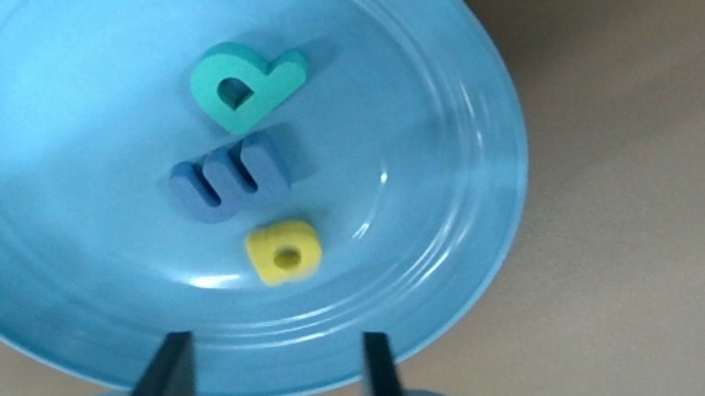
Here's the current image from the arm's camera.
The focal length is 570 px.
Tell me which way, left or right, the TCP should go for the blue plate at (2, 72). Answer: Left.
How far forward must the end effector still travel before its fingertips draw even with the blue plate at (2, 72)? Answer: About 0.6 centimeters.
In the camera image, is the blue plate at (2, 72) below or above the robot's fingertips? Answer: Above.
